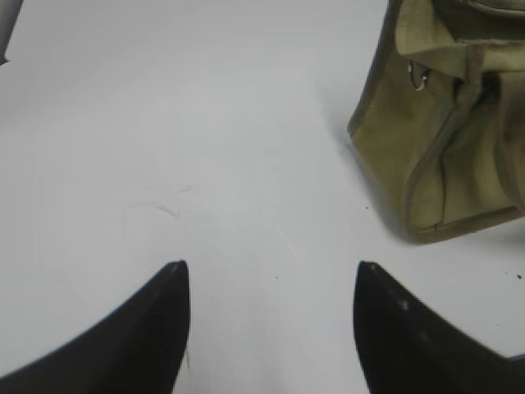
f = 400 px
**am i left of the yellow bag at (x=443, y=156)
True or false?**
True.

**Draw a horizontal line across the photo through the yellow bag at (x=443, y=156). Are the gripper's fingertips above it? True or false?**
False.

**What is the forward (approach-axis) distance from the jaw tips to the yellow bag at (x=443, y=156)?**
~21.8 cm.

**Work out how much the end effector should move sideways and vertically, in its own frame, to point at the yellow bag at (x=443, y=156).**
Right 14.3 cm, then down 2.2 cm.

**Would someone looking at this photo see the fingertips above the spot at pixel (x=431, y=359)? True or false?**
True.

